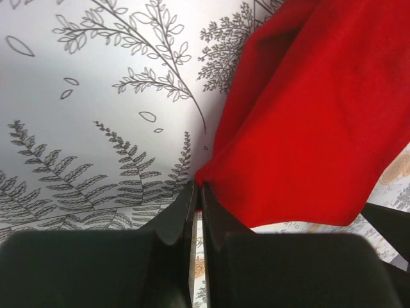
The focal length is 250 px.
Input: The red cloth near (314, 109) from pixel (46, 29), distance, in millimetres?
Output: 138mm.
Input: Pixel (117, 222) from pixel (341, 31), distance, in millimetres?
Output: 151mm.
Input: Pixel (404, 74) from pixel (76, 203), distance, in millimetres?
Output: 223mm.
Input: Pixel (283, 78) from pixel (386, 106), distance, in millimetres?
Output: 114mm.
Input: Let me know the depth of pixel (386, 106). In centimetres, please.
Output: 18.3cm.
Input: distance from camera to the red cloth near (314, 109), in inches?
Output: 5.9in.
